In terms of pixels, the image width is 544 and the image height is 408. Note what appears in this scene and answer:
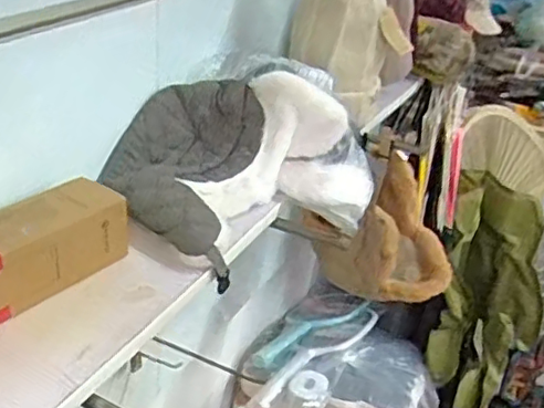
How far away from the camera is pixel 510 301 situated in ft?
5.764

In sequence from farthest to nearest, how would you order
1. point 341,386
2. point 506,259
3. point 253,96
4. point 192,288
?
point 506,259 → point 341,386 → point 253,96 → point 192,288

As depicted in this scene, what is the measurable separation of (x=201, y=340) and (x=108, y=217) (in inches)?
40.60

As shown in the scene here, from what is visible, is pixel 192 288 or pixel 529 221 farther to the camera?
pixel 529 221

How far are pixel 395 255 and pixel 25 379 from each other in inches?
30.19

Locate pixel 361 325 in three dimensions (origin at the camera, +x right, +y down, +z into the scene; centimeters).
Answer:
(22.6, 31.2, 173.3)

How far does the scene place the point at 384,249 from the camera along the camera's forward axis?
120.3 centimetres

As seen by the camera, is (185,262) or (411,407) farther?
(411,407)

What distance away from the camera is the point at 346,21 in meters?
1.079

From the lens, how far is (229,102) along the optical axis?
92.8 cm

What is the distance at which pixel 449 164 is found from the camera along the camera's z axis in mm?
1509

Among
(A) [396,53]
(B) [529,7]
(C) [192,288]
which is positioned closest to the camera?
(C) [192,288]

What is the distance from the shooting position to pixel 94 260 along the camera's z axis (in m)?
0.710

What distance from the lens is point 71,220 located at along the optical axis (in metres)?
0.674

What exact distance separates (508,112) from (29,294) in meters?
1.527

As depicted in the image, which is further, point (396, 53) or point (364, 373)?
point (364, 373)

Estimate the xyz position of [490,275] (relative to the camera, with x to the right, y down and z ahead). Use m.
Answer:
(0.533, 0.178, 1.703)

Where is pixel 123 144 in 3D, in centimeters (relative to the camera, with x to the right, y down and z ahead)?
(-19.6, -7.9, 87.8)

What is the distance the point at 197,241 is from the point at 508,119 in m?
1.329

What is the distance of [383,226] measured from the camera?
47.21 inches

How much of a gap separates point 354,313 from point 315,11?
92.8cm

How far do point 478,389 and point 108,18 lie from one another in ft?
4.325

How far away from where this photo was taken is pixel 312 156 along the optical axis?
0.922 meters
